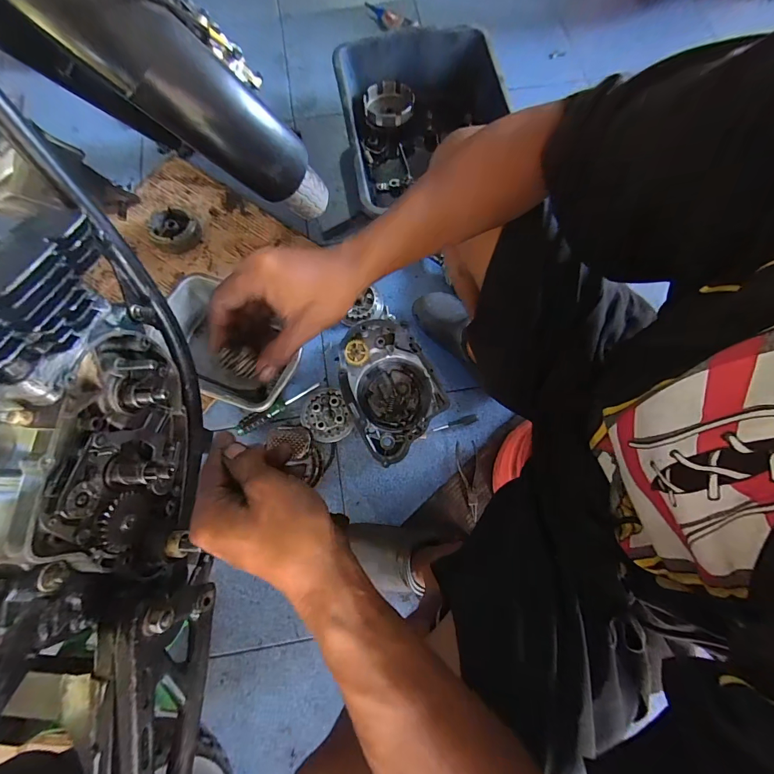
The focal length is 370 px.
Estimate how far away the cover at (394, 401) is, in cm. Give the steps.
Opposite edges: (351, 326), (410, 447)
Actual span ~ 26.0 cm
Apparent span = sqrt((410 - 351)**2 + (447 - 326)**2) = 135 px
Depth = focal length * actual span / apparent span = 370 * 26.0 / 135 = 71.3 cm
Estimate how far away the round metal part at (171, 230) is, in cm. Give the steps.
Opposite edges: (147, 230), (202, 230)
Actual span ~ 12.6 cm
Apparent span = 202 - 147 = 55 px
Depth = focal length * actual span / apparent span = 370 * 12.6 / 55 = 84.8 cm
